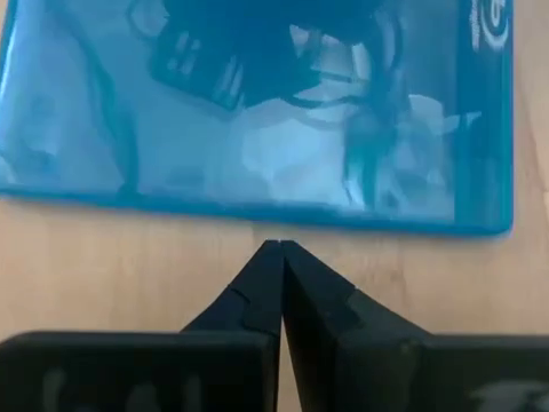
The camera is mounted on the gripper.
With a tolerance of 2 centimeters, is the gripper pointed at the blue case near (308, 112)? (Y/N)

N

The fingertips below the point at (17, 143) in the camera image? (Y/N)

Y

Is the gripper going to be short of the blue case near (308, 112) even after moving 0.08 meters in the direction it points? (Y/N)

N

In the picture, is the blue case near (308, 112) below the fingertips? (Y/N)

N

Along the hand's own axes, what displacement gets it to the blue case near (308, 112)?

right: 1.3 centimeters / up: 4.0 centimeters / forward: 4.0 centimeters

